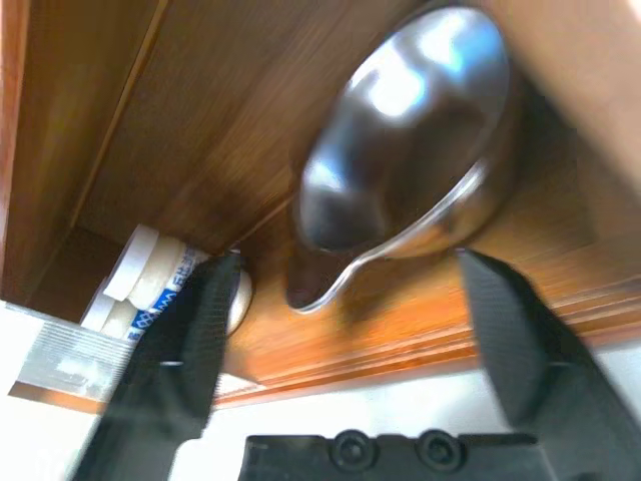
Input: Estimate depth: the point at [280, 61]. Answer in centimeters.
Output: Approximately 23.4 centimeters
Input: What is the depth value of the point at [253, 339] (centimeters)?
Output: Approximately 30.6 centimeters
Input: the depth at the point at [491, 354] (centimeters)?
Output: Approximately 8.9 centimeters
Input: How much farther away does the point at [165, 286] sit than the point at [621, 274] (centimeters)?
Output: Approximately 19.5 centimeters
